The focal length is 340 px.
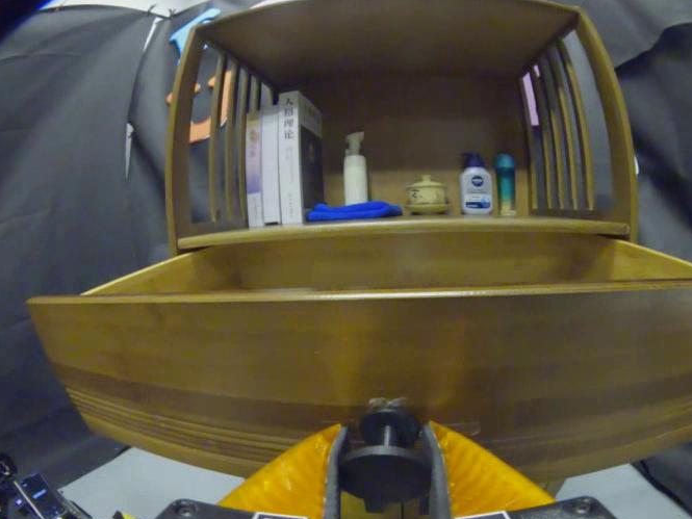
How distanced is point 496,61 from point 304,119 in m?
0.400

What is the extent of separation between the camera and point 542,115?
0.470 metres

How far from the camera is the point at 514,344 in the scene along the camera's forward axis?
0.123 meters

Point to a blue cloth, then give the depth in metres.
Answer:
(352, 212), 0.538 metres

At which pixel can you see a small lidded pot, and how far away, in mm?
[426, 193], 579 mm

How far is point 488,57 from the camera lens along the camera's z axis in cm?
49.1

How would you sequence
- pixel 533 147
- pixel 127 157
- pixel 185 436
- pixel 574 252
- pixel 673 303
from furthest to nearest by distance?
pixel 127 157, pixel 533 147, pixel 574 252, pixel 185 436, pixel 673 303

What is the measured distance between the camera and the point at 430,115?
617 millimetres

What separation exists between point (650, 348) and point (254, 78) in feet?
2.373

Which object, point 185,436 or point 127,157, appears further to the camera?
point 127,157

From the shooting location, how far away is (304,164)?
0.555 metres

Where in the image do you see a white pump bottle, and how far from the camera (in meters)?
(355, 171), 0.625 meters

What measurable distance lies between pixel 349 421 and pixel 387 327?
0.058 m

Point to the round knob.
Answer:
(384, 451)

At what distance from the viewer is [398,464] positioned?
94 millimetres

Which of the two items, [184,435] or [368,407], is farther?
[184,435]

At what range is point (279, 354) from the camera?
139 millimetres

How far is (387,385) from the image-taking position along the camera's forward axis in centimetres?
13.4

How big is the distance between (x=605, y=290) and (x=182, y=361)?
0.205 metres

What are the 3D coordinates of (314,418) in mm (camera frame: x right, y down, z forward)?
(-17, 86, 142)

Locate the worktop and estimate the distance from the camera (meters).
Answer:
[402,228], 0.325 meters

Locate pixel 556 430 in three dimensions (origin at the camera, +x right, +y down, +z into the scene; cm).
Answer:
(10.6, 9.9, 12.5)
